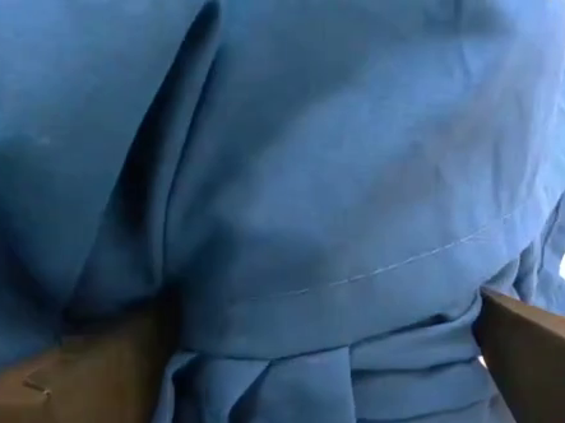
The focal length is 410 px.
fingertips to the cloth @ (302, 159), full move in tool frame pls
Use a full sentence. From the current fingertip position, the cloth @ (302, 159) is reached by moving 0.008 m left, 0.041 m up and 0.012 m back.
